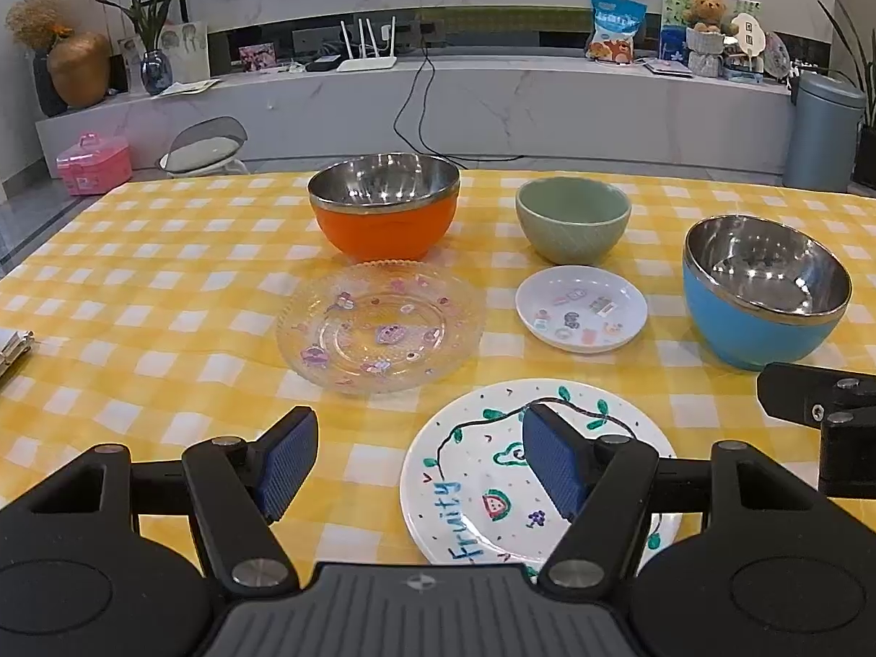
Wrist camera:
Left or right: in which direction does the green bowl at (x=571, y=231) need to move to be horizontally centred, with the camera kept still? left
If the blue bowl at (x=796, y=283) were picked up and set down at the small white saucer at (x=583, y=309), which way would it have moved across the image: left or right? left
In the wrist camera image, does the orange bowl at (x=379, y=208) need to be moved right or left to be at the blue bowl at (x=796, y=283)? right
In this photo, would you say the orange bowl at (x=379, y=208) is down or up from the small white saucer at (x=583, y=309)? up
Check this for me: is the orange bowl at (x=379, y=208) narrower than 6 centimetres? No
